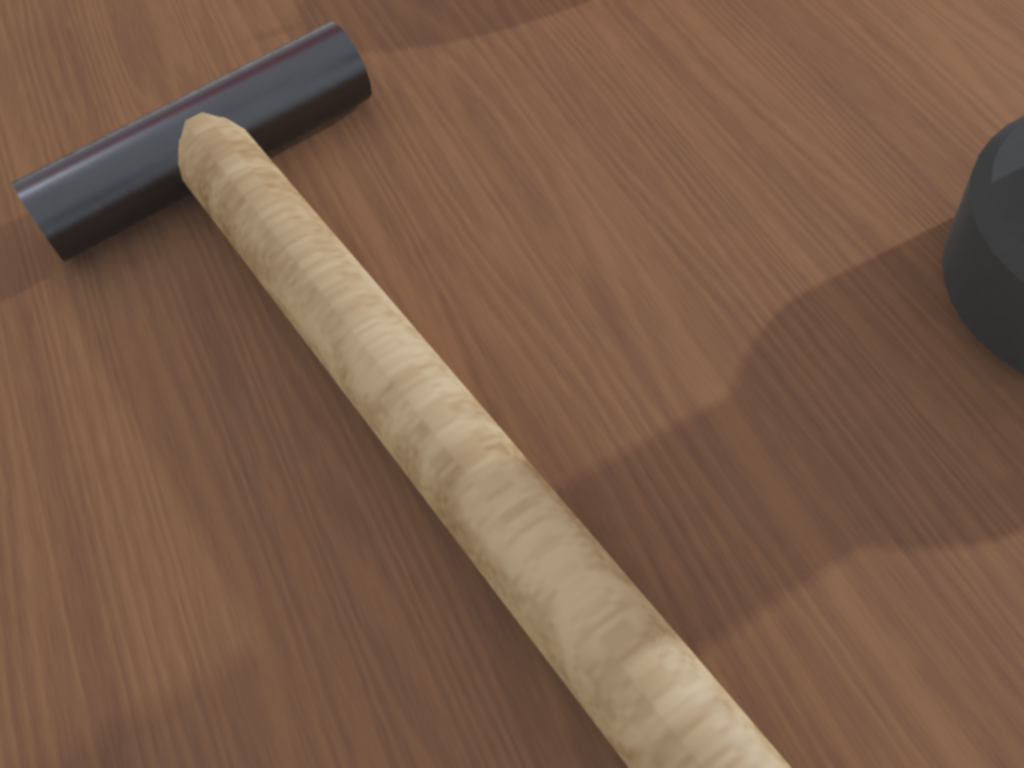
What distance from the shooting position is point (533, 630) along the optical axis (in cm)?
21.2

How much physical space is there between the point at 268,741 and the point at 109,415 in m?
0.105

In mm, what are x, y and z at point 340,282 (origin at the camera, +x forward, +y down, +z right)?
(261, -26, -45)

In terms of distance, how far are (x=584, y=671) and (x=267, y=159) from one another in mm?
180

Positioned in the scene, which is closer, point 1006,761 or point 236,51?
point 1006,761

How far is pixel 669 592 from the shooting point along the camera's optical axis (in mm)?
231

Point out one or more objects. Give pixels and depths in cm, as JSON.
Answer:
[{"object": "hammer", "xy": [401, 389], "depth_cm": 24.0}]

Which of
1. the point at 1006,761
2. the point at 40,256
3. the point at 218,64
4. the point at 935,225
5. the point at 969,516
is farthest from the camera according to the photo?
the point at 218,64

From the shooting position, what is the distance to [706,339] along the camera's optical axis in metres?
0.270

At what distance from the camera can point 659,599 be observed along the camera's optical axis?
231mm

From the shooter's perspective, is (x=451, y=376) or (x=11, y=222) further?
(x=11, y=222)

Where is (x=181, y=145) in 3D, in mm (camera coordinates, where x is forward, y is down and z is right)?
(301, -71, -99)

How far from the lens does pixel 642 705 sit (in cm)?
19.4

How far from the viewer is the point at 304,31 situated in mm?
364

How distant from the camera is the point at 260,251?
0.274 metres

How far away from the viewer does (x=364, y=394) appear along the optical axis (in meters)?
0.246

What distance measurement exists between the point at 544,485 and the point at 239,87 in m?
0.167

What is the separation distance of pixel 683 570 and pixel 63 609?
150 mm
